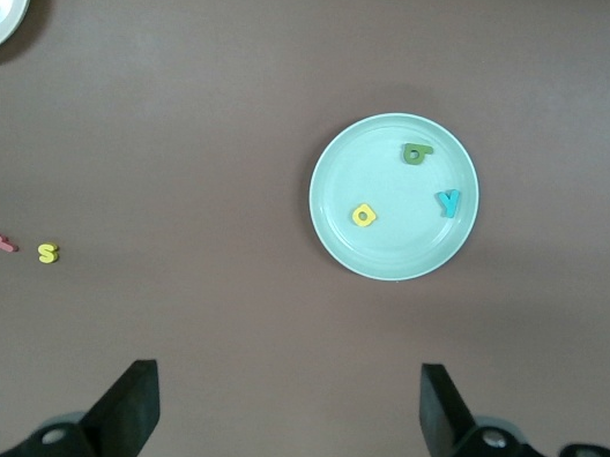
Prompt: Depth of pixel 379,451 minus depth of pixel 537,170? Use cm.
Response: 9.0 centimetres.

Prompt: In the actual world, pixel 371,344 is how far from pixel 379,451? Use cm.
Response: 15.9 centimetres.

Prompt: What depth does the camera see pixel 173,245 at? Use cm.
Response: 57.2 centimetres.

Prompt: Estimate how far from the lens pixel 501,106 is. Use cm.
Response: 51.4 centimetres.

Prompt: From this vantage point, how far off is pixel 371,344? Use cm.
Response: 58.5 centimetres.

Prompt: Straight-line distance, pixel 537,170 to pixel 501,106? Use cm.
Response: 8.9 centimetres.

Prompt: Please determine how far apart pixel 476,151 and pixel 176,239 are. Use cm.
Response: 38.6 centimetres.

